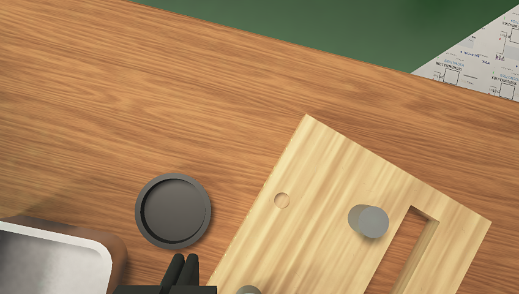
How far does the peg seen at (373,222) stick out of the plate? 27 millimeters.
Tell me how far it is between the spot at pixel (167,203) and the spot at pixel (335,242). 129 millimeters.
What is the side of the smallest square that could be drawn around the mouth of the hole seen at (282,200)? 12 millimeters.
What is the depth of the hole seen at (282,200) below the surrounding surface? 5 millimeters.
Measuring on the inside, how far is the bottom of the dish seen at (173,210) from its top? 9 millimeters.
